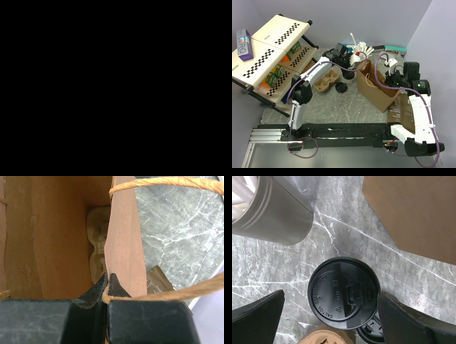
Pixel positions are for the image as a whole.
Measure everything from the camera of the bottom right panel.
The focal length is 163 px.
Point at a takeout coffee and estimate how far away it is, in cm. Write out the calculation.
Location: (343, 294)
Edge pixels: (337, 328), (349, 257)
Apparent span = √((349 − 337)² + (328 − 257)²) = 72 px
Physical span ≈ 8.5 cm
Depth = focal length × physical span / apparent span = 163 × 8.5 / 72 = 19.2 cm
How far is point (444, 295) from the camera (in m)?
0.27
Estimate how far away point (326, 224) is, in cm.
30.2
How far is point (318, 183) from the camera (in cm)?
29.8
